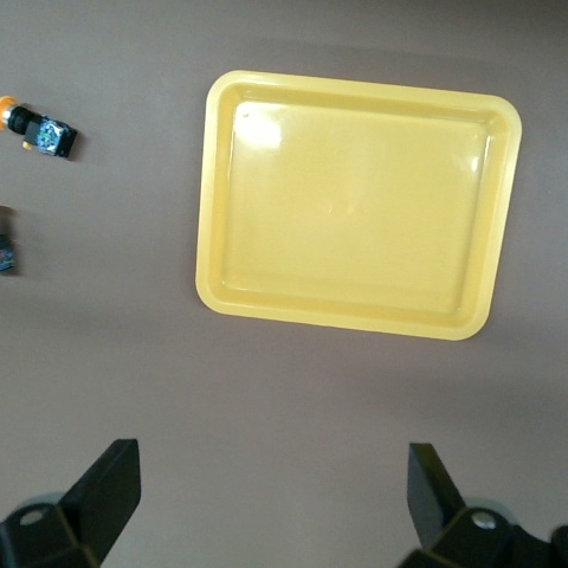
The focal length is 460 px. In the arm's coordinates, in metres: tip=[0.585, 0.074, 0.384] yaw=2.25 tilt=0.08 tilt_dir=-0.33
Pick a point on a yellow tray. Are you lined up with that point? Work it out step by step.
Yellow tray: pixel (359, 201)
Where the gripper would land: (317, 284)
Error right in the image ≈ 0.049 m
Error up in the image ≈ 0.096 m
Image right, in the arm's axes = (cos(yaw), sin(yaw)) = (cos(2.25), sin(2.25)) = (-0.628, 0.778)
Image up, in the arm's axes = (-sin(yaw), cos(yaw)) = (-0.778, -0.628)
Move = error right · image right + error up · image up = 0.049 · (-0.628, 0.778) + 0.096 · (-0.778, -0.628) = (-0.105, -0.022) m
Target = tip + move = (0.585, 0.074) + (-0.105, -0.022) = (0.480, 0.052) m
Distance to move = √((-0.105)² + (-0.022)²) = 0.107 m
Lined up (within 0.02 m)? 0.107 ≥ 0.02, so no
